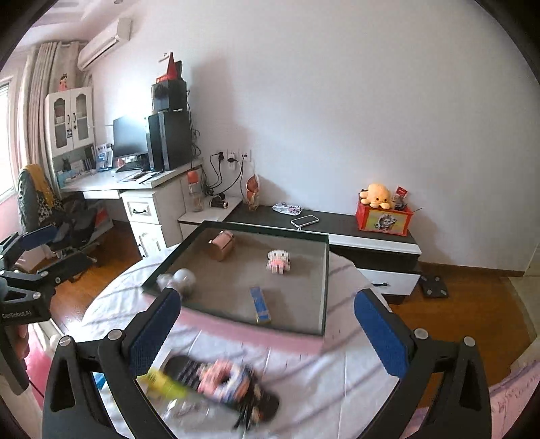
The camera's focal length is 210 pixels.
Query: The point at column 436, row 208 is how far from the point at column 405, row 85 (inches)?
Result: Around 33.6 in
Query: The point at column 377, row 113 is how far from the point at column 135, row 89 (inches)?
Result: Around 72.5 in
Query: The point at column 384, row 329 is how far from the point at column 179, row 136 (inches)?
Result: Around 53.3 in
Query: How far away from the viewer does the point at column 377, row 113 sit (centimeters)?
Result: Around 95.7 cm
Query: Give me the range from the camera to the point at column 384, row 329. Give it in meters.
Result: Around 0.071 m
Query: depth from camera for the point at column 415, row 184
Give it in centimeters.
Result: Around 107.9 cm
